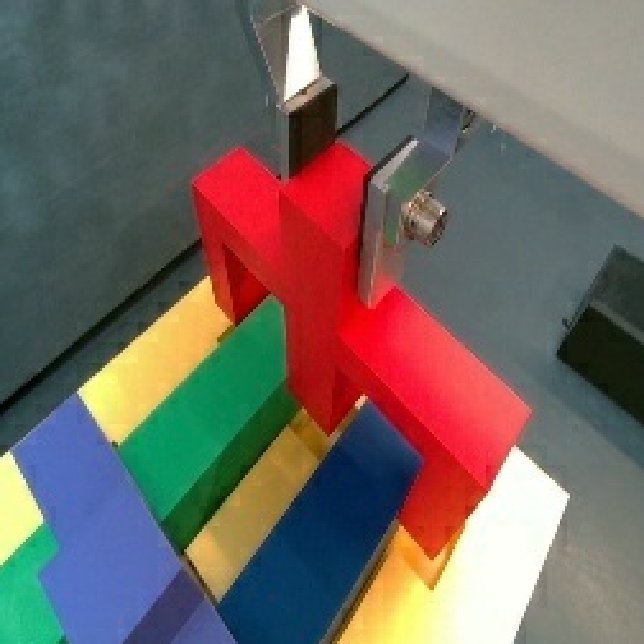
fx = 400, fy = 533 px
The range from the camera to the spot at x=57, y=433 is 168 mm.
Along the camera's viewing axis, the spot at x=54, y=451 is 164 mm out.
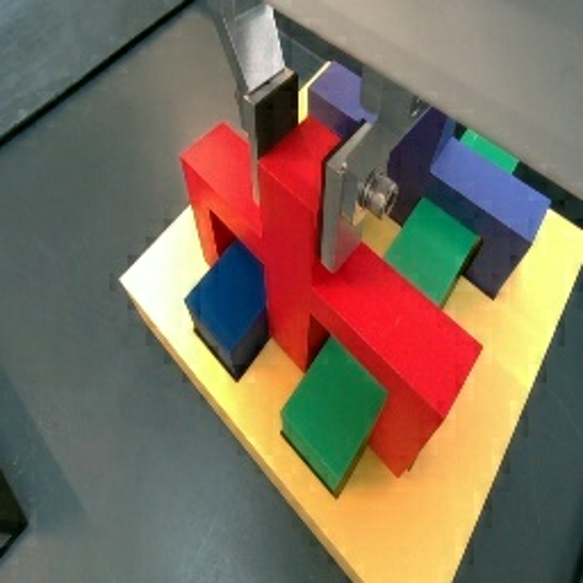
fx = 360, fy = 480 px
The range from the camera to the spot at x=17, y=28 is 361 mm.
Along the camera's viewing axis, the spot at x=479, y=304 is 223 mm out.
